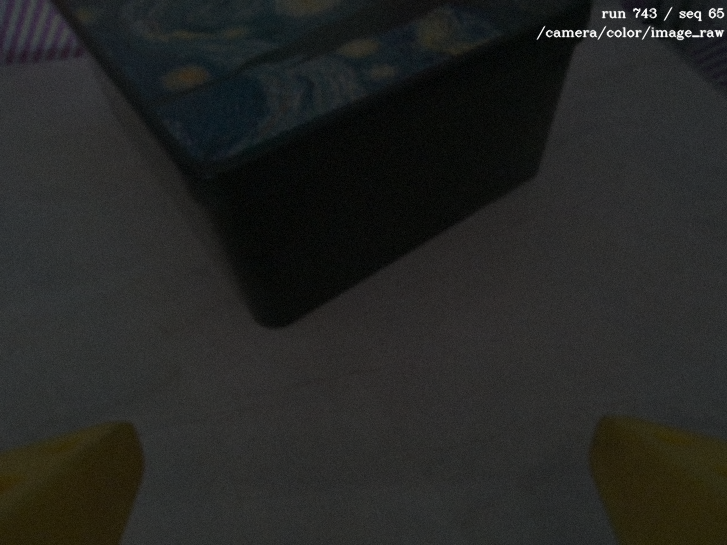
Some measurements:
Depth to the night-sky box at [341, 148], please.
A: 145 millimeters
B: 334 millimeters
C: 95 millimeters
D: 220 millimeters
A
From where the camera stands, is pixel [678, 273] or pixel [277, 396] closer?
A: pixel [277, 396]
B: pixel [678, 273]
A
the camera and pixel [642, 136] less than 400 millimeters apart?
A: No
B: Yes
B
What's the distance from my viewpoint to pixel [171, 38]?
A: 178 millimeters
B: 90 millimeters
A
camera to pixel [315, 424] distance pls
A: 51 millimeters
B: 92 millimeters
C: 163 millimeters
C
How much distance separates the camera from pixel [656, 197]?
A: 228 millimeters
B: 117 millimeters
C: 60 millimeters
A
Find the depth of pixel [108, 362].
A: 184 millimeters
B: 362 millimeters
A
